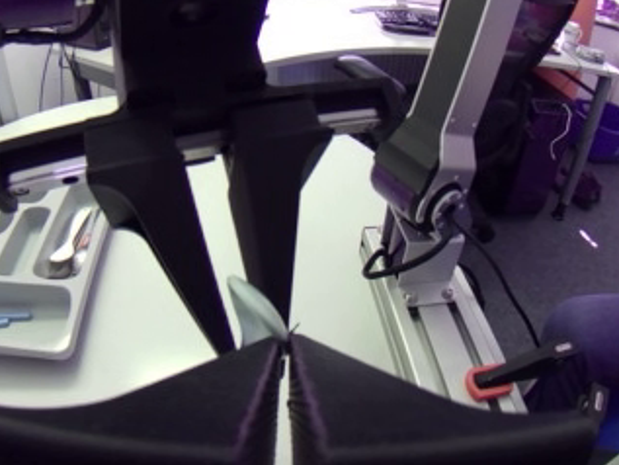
Pixel 233,96 sits 0.145 m from the camera.
Between pixel 118,170 and pixel 604,381, the one that comes first in depth is pixel 118,170.
The distance of pixel 86,196 from pixel 334,327 is about 0.379 m.
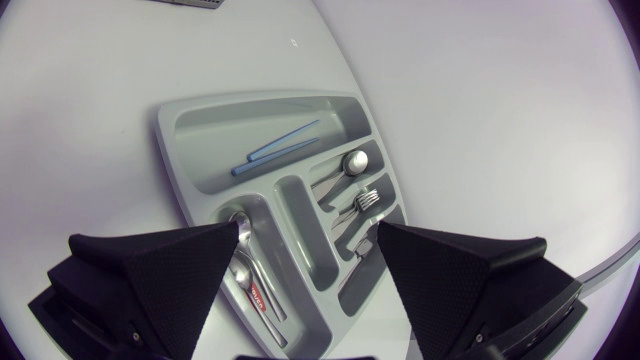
The drawer organizer at 190,150 sits 0.189 m from the camera.
Between pixel 471,136 and pixel 194,235, the one that comes first in depth is pixel 194,235.
The distance of the drawer organizer at 190,150 from pixel 471,136 is about 0.634 m.
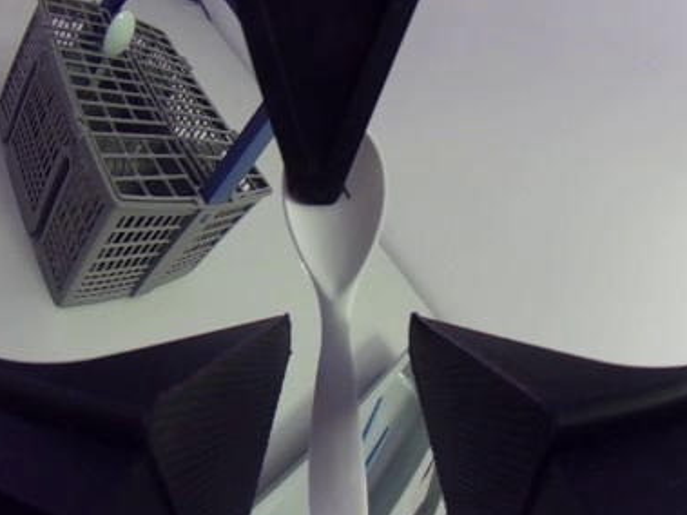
The grey basket at 111,147 sits 0.207 m from the camera.
Between the white spoon at 332,274 and pixel 178,305, the one that comes first in depth is the white spoon at 332,274.
The distance of the white spoon at 332,274 from the grey basket at 111,147 is about 0.169 m.
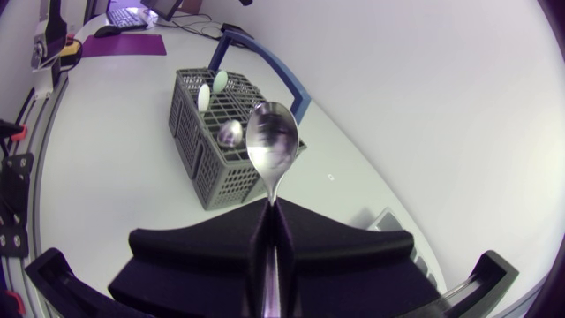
The basket at 221,140 sits 0.225 m from the camera.
Between the spoon at 271,145 and pixel 168,49, the one that comes first in depth is the spoon at 271,145.
The distance of the basket at 221,140 from the spoon at 271,145 is about 0.131 m.
